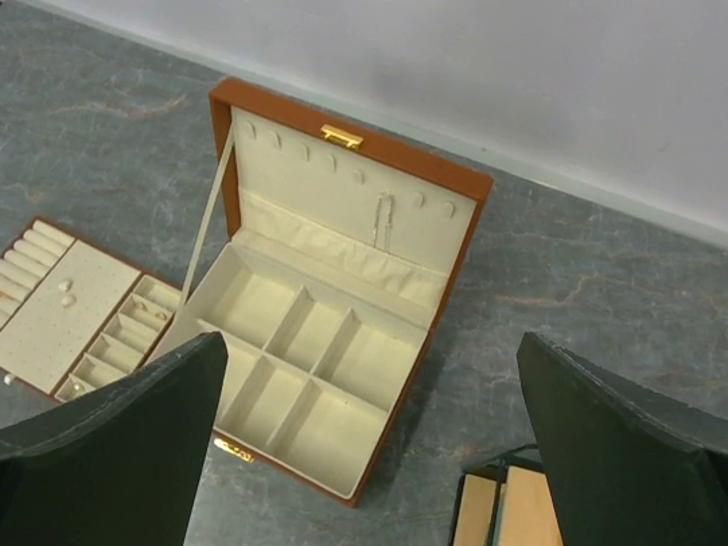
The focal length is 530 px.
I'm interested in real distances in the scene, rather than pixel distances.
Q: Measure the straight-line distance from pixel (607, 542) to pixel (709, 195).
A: 62.0 cm.
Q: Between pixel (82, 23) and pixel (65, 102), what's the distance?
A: 14.9 cm.
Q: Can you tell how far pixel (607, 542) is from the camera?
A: 9.4 cm.
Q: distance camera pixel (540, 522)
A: 33.2 cm.
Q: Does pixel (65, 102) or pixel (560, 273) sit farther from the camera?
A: Pixel (65, 102).
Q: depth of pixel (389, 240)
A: 46.7 cm.
